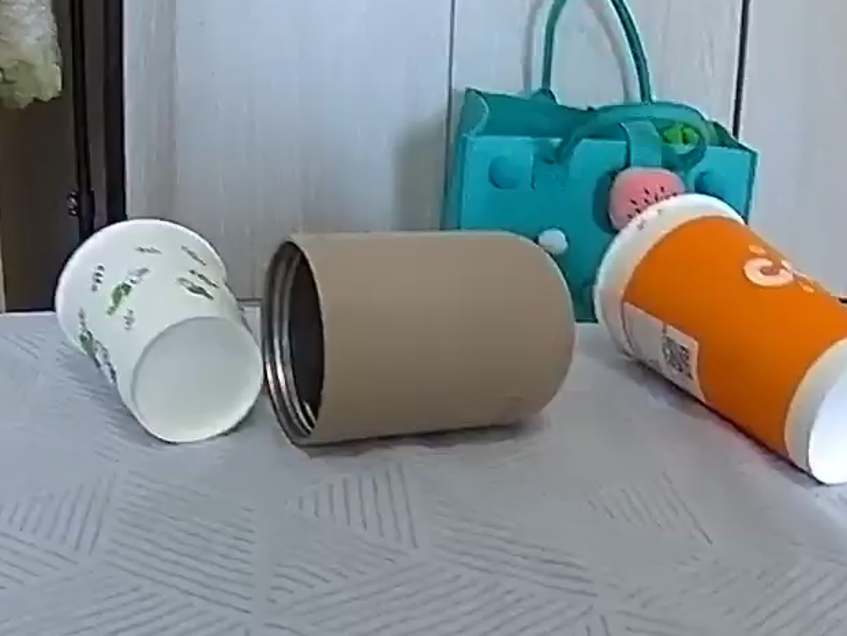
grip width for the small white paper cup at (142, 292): 2.3 inches
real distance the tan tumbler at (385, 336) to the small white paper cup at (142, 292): 3.7 inches
